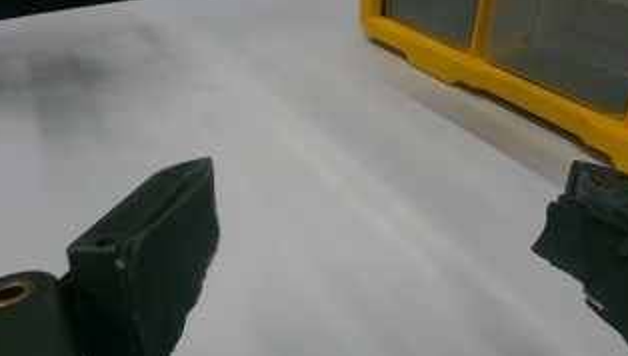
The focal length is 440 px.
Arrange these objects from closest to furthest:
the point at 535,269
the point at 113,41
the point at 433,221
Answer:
the point at 535,269 < the point at 433,221 < the point at 113,41

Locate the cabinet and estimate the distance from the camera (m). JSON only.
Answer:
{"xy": [561, 31], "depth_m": 0.260}

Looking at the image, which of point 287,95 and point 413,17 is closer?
point 287,95

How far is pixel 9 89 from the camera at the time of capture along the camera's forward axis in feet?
1.225

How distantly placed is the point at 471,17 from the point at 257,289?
0.252m

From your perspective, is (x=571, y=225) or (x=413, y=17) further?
(x=413, y=17)

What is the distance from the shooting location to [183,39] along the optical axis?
0.449m

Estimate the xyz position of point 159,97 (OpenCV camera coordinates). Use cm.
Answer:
(-12.3, -6.5, 35.3)

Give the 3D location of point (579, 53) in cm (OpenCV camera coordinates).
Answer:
(16.5, -7.7, 25.5)

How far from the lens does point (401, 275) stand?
0.661 feet

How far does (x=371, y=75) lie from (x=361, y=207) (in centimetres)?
16.5

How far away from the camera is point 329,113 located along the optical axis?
12.60 inches

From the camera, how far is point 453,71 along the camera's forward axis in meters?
0.333

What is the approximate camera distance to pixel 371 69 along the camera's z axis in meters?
0.375

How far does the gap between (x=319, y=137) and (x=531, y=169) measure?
13.6 centimetres

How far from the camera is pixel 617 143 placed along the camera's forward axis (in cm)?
24.1

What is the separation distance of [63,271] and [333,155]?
0.157 meters

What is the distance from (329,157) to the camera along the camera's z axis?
277 millimetres
